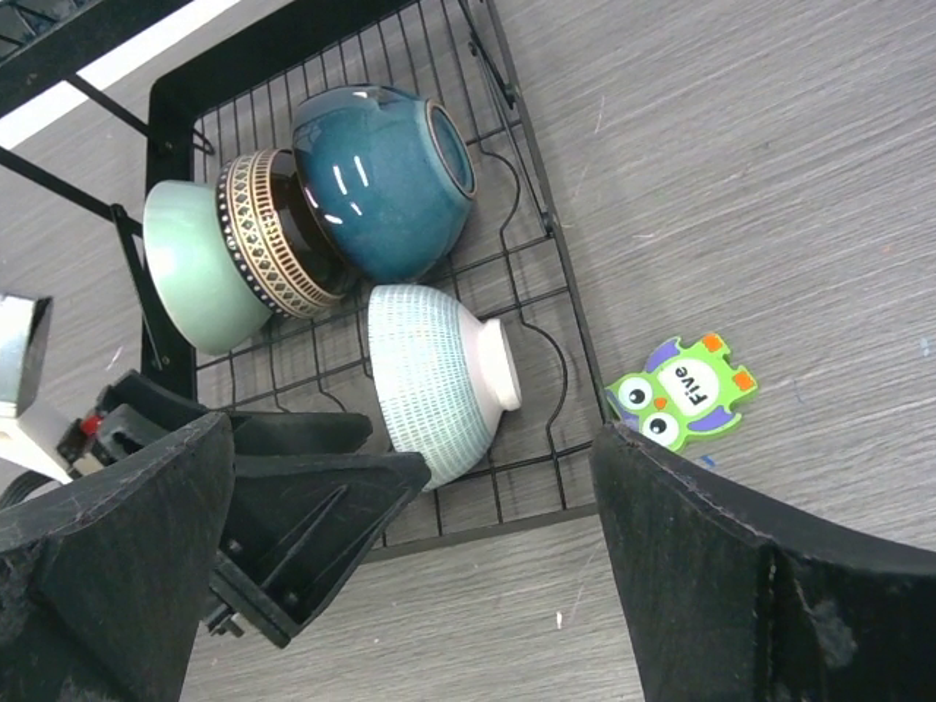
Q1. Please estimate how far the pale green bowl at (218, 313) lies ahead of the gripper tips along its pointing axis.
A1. ~190 millimetres

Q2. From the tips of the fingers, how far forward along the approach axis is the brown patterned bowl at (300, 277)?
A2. ~192 millimetres

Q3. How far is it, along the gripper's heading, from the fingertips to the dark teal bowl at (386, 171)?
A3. ~203 millimetres

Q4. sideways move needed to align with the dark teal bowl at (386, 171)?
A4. left 15 millimetres

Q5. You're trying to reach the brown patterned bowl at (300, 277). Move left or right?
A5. left

